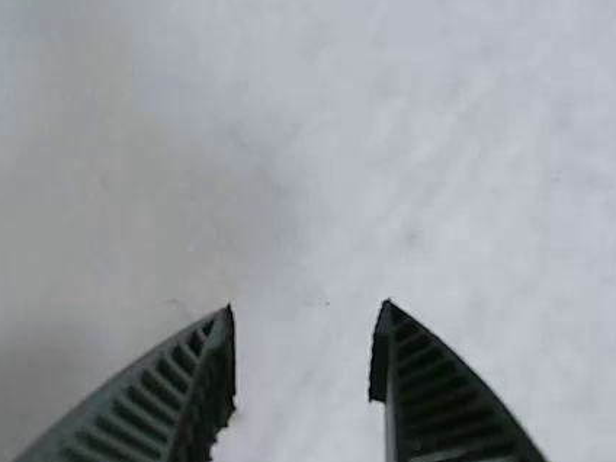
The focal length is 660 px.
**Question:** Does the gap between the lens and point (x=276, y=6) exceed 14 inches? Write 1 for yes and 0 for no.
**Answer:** 0

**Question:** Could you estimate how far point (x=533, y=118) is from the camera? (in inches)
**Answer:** Approx. 6.4 inches

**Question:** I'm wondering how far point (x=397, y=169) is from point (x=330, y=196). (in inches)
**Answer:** Approx. 0.7 inches

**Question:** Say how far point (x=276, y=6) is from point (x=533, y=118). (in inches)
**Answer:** Approx. 2.7 inches

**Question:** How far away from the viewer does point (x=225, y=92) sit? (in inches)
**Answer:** Approx. 6.3 inches

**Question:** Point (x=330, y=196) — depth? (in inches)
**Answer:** Approx. 6.3 inches

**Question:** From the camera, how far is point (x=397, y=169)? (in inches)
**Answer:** Approx. 6.4 inches

